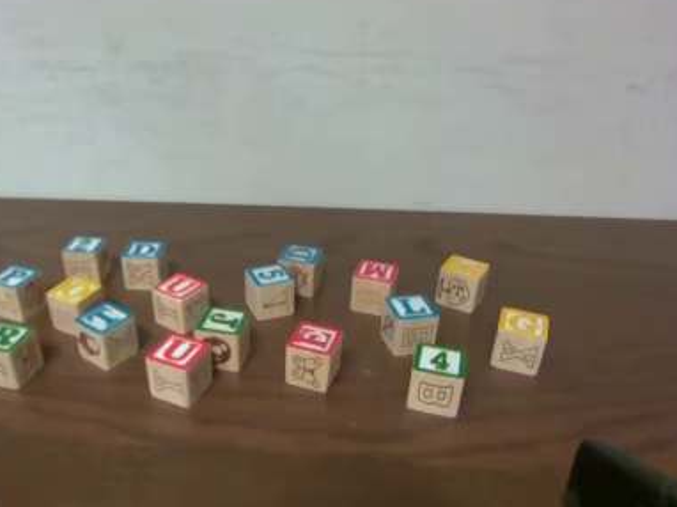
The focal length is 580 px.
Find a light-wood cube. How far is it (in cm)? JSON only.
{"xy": [525, 327], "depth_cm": 37.4}
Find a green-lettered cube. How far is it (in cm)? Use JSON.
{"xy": [6, 348], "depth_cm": 35.7}
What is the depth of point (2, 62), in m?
0.576
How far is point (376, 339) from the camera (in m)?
0.414
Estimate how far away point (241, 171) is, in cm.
61.0
